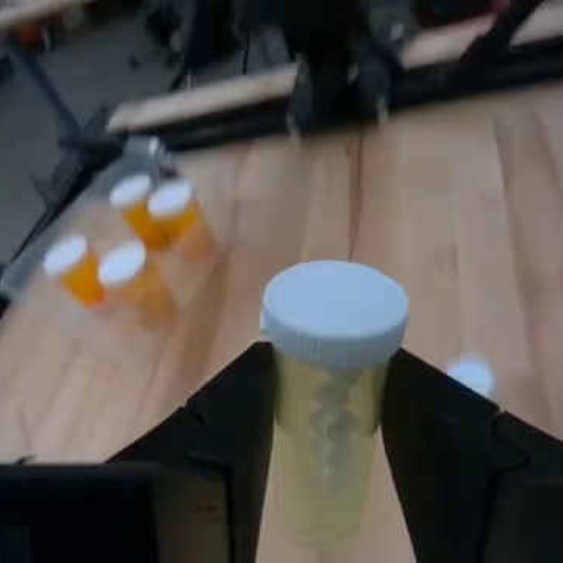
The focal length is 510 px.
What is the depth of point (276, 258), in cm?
48.3
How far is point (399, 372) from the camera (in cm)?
9.1
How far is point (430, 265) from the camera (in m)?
0.419
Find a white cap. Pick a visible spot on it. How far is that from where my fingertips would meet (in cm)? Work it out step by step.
Where the fingertips would meet: at (335, 374), depth ~ 11.0 cm
White cap: at (335, 302), depth ~ 8.8 cm
Forward = object depth - fingertip depth = 8.8 - 11.0 = -2.2 cm
Right of the fingertips ~ -0.2 cm
Down from the fingertips ~ -1.6 cm
Straight-line distance = sqrt(forward**2 + right**2 + down**2) = sqrt((-2.2)**2 + (-0.2)**2 + (-1.6)**2) = 2.7 cm
